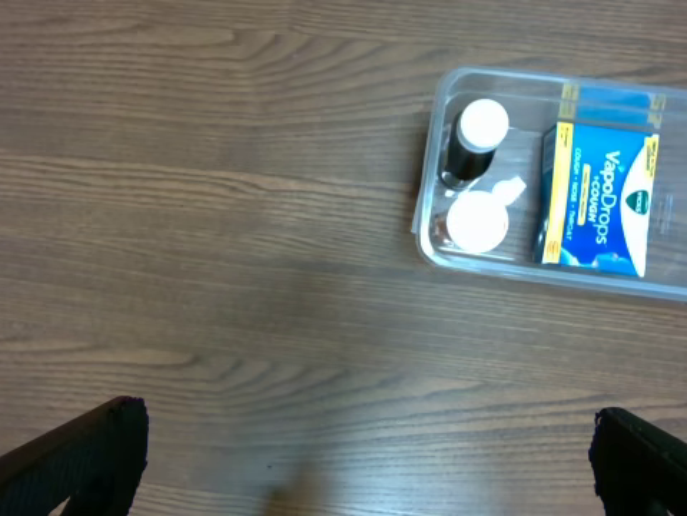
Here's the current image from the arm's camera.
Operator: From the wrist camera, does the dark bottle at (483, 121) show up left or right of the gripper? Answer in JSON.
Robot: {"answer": "right"}
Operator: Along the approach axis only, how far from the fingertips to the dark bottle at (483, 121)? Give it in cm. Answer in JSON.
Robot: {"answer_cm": 22.2}
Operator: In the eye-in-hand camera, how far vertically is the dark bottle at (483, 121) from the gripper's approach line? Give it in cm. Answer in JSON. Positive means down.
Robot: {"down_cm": -2.3}
